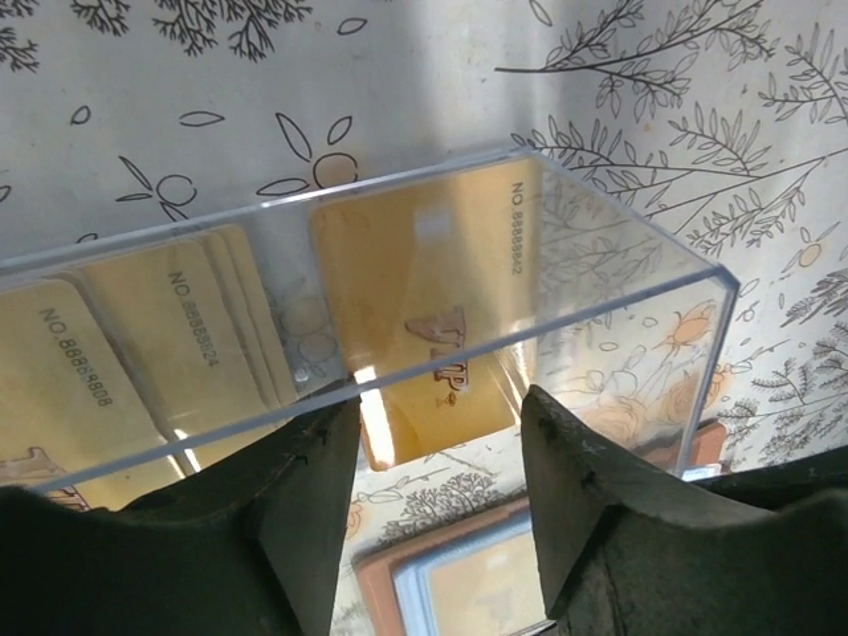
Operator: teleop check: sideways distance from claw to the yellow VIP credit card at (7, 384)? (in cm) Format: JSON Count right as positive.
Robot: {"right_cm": -8.1}
